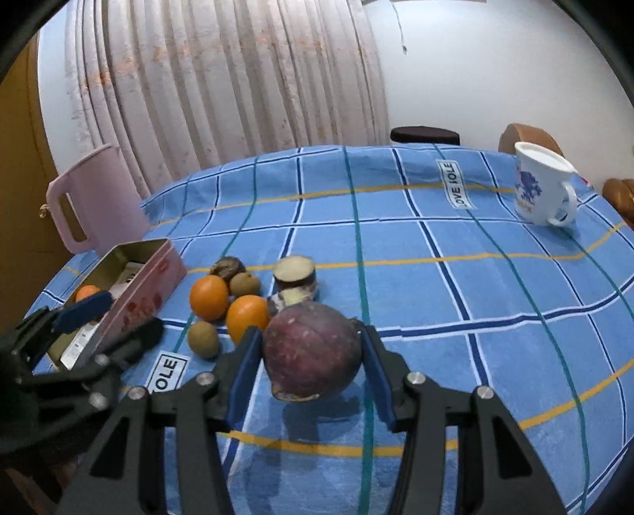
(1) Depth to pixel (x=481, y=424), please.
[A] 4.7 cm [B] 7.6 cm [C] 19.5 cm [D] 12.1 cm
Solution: A
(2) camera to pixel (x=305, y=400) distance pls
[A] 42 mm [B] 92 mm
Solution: B
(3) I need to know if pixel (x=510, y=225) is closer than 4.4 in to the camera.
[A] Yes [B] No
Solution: B
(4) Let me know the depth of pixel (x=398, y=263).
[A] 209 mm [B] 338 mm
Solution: A
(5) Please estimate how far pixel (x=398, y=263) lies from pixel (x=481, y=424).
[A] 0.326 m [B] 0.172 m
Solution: B
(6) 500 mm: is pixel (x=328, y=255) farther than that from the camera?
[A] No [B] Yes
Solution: A
